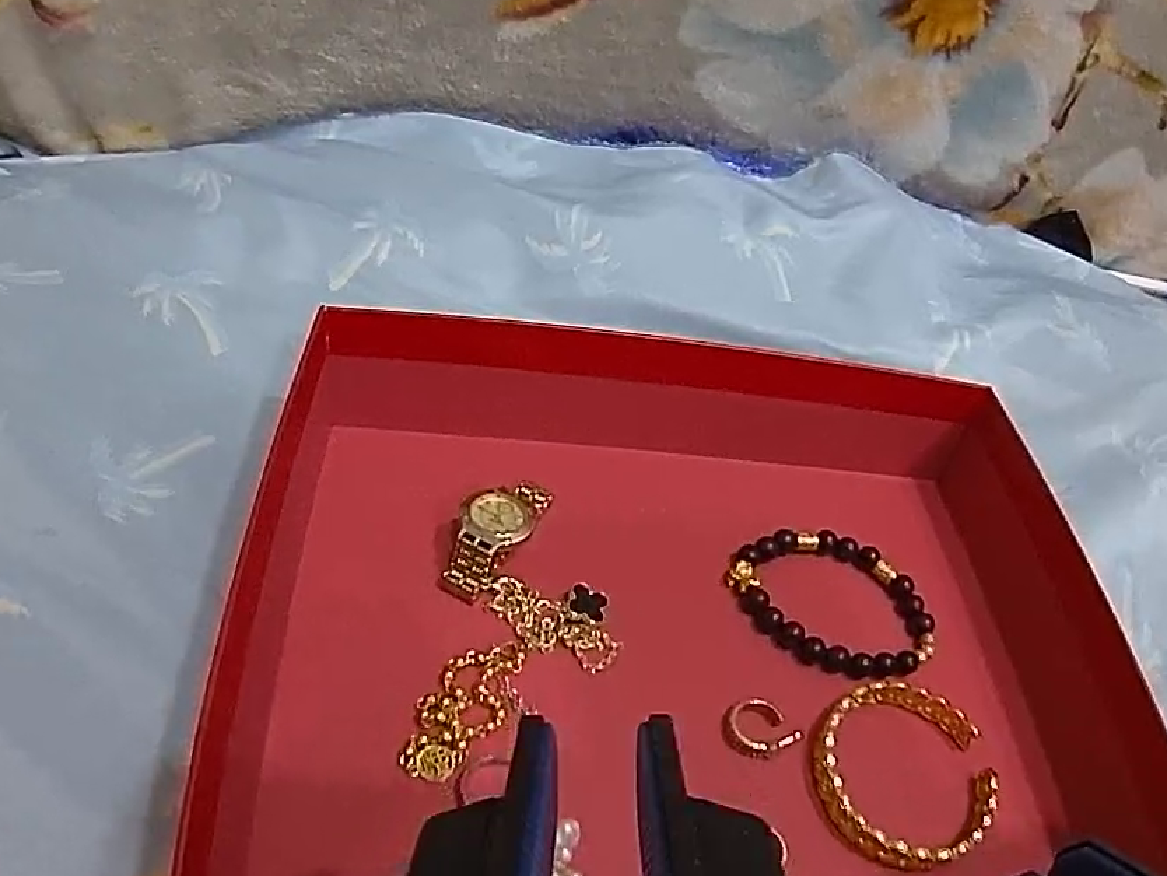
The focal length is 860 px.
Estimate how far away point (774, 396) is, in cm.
29.4
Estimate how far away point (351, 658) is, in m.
0.23
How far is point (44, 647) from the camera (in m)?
0.21
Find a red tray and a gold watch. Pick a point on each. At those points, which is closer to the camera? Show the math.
Red tray: pixel (668, 449), depth ≈ 30.8 cm
Gold watch: pixel (497, 519), depth ≈ 25.2 cm
Depths: 25.2 < 30.8
Closer: gold watch
